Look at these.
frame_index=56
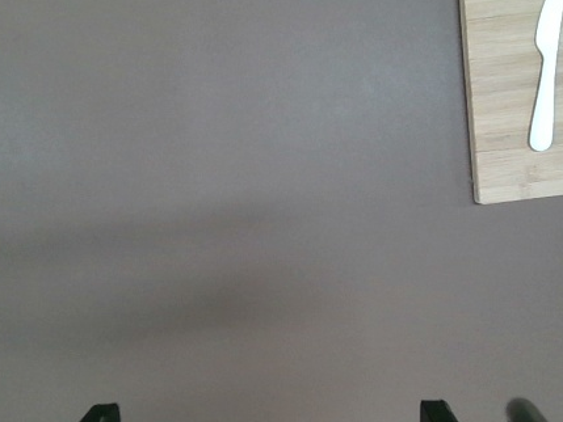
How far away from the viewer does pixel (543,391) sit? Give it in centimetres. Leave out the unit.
55.7
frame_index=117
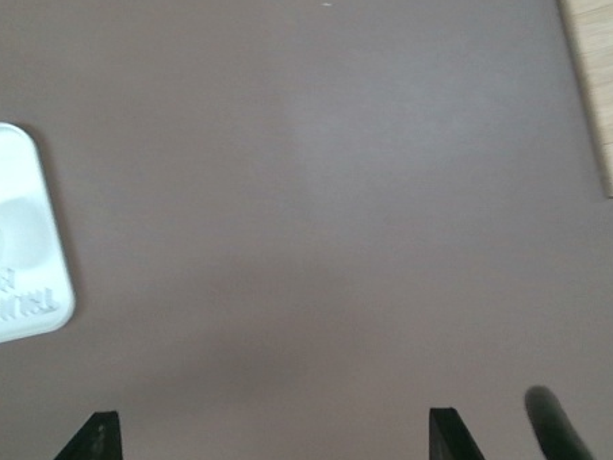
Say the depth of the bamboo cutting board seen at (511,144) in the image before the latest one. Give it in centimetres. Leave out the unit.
51.2
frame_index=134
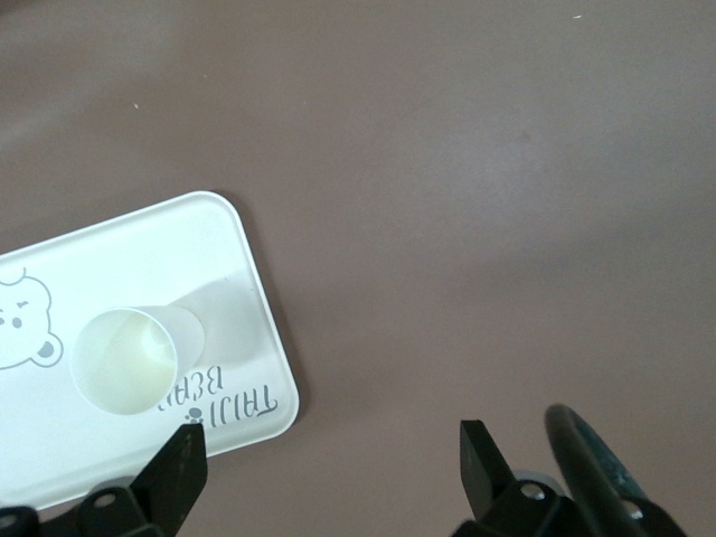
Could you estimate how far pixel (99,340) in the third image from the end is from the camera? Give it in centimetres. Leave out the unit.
56.6
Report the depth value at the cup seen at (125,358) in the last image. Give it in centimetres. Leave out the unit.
34.2
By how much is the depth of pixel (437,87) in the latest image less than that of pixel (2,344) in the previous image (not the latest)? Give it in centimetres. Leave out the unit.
19.2
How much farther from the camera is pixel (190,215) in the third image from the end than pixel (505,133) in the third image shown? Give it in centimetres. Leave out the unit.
17.7
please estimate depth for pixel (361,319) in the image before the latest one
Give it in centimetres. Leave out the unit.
54.8
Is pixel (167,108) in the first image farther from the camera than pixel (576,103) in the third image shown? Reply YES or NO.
YES.
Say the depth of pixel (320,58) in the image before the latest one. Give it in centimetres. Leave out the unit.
53.0
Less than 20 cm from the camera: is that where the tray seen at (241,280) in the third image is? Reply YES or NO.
NO.
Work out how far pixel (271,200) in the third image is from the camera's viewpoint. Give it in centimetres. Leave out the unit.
37.3
